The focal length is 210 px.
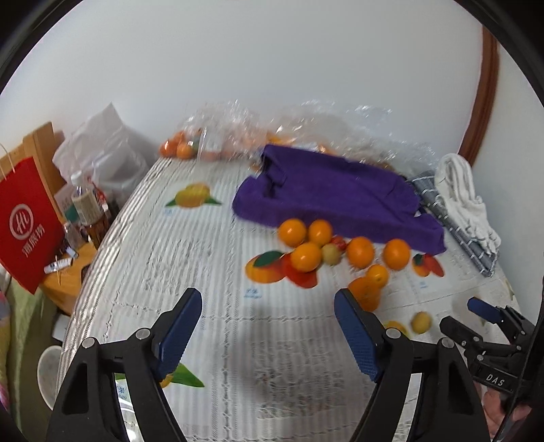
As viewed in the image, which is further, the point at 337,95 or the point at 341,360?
the point at 337,95

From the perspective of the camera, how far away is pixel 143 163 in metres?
0.460

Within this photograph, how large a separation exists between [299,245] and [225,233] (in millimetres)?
94

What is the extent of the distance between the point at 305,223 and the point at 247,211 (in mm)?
78

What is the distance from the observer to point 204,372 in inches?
5.66

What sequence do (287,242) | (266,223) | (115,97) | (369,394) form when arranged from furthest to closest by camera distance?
(115,97)
(266,223)
(287,242)
(369,394)

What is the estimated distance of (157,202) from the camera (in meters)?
0.287

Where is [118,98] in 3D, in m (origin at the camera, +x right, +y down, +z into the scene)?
(-0.406, -0.373, 0.360)

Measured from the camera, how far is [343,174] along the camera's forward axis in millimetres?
418

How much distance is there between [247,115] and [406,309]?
443mm

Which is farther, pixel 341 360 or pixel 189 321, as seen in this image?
pixel 341 360

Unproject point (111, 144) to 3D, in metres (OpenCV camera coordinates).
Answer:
(-0.344, -0.201, 0.327)

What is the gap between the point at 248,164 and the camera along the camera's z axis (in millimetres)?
397

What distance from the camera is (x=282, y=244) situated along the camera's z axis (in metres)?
0.263

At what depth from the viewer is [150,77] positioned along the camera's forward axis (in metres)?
0.344

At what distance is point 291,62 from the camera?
357 mm

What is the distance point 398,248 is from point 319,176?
22.0cm
